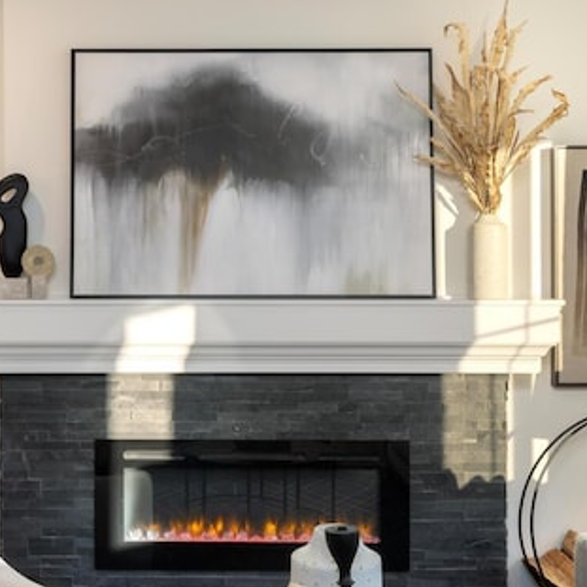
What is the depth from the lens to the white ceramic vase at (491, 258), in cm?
345.1
